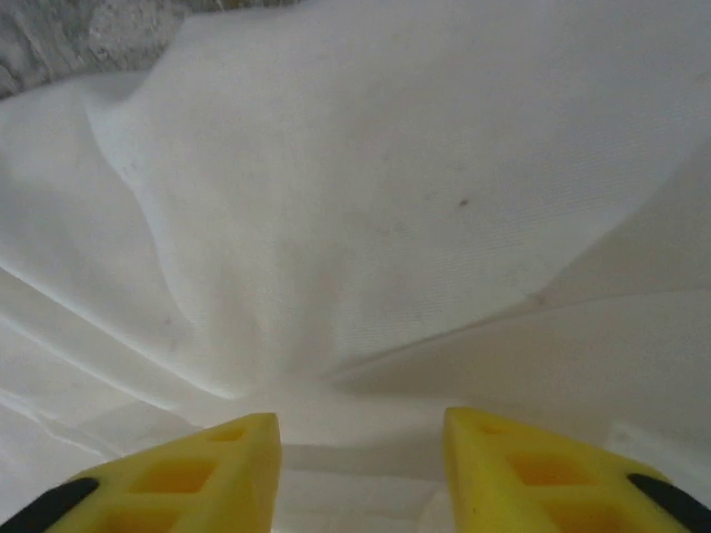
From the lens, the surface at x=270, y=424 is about 3.4 in away.
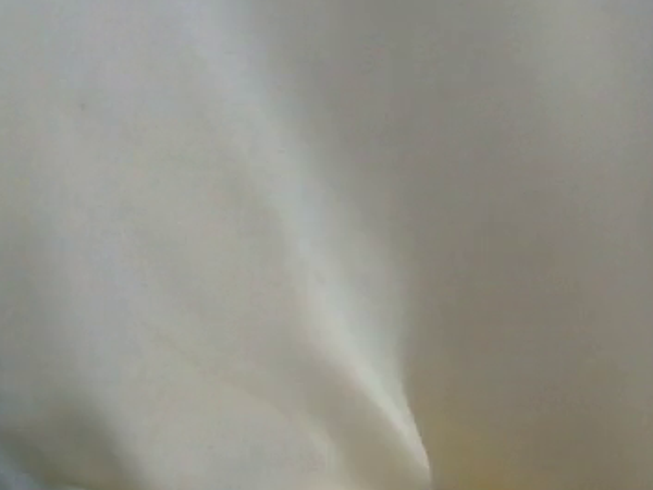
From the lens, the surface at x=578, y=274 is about 3.4 in away.
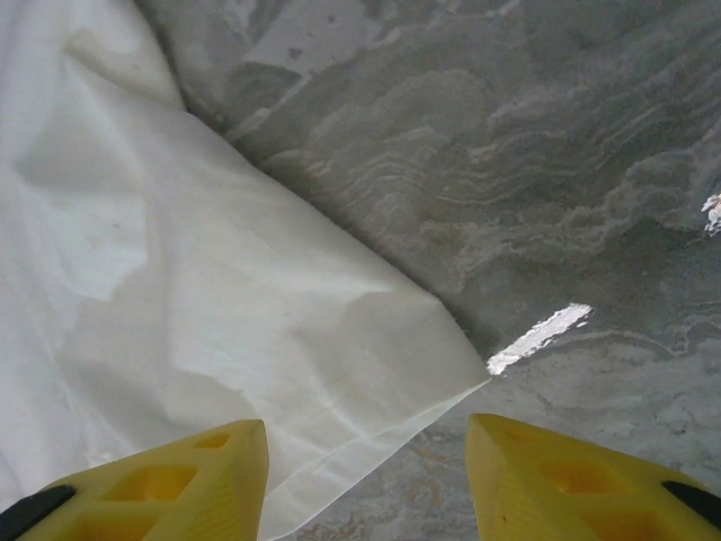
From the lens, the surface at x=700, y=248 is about 3.7 in away.
